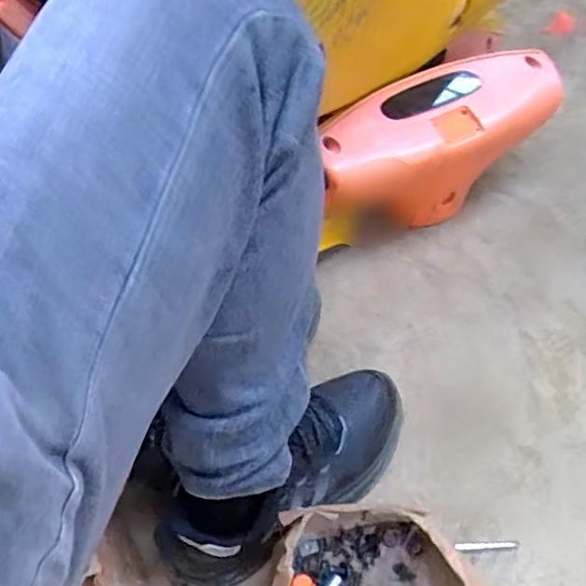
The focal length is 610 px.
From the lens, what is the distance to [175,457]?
0.45m

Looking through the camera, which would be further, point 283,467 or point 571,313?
point 571,313

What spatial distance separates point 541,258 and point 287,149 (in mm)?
492

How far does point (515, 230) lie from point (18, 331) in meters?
0.61

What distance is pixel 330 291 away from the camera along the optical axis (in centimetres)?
69.0

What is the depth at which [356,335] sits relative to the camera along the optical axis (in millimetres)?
665

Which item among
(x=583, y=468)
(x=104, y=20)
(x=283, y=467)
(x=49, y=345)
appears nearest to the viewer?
(x=49, y=345)

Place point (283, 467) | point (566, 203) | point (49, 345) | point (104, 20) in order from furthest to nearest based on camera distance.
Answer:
point (566, 203) → point (283, 467) → point (104, 20) → point (49, 345)

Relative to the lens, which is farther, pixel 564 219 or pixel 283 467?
pixel 564 219

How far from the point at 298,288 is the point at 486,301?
0.37 m

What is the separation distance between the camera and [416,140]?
618mm

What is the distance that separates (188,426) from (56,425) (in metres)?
0.18

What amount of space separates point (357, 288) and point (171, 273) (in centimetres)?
44.6

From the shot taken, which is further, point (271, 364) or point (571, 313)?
point (571, 313)

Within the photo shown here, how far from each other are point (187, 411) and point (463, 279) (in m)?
0.40

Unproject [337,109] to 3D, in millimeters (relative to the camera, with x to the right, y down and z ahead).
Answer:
(45, -188, 622)

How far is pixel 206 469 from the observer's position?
0.45 meters

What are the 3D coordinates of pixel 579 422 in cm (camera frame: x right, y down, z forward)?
(28.3, 12.8, 60.0)

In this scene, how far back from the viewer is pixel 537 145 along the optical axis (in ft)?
2.54

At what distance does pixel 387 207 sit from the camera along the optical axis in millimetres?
699

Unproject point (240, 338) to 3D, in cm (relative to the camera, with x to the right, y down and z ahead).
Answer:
(-3.1, 2.7, 36.1)

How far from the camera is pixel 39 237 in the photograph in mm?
237

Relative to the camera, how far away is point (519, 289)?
2.237 feet
